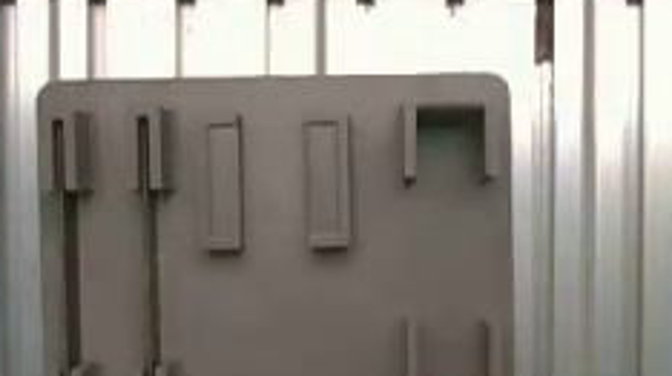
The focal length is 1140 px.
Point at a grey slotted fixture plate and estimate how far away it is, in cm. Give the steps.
Position in the image: (280, 256)
Endpoints: (48, 328), (510, 319)
Size in the image = √((510 - 48)² + (328 - 319)²) = 462 px
Actual size ≈ 20.0 cm
Depth = focal length × actual size / size in the image = 1140 × 20.0 / 462 = 49.4 cm
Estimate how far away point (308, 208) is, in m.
0.49
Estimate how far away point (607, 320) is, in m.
0.51
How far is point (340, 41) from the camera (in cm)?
50.3
